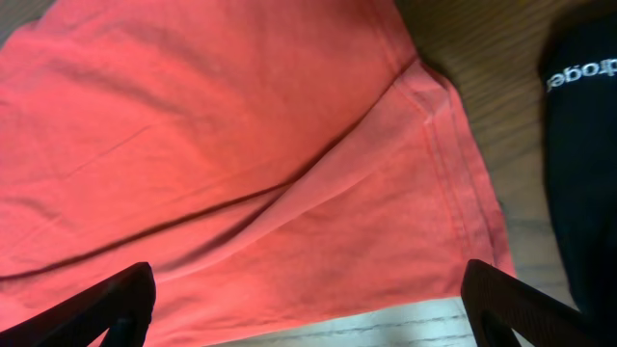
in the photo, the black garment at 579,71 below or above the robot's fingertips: above
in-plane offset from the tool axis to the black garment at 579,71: right 15 cm; up 5 cm
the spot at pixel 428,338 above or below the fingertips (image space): below
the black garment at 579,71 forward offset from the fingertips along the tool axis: 10 cm
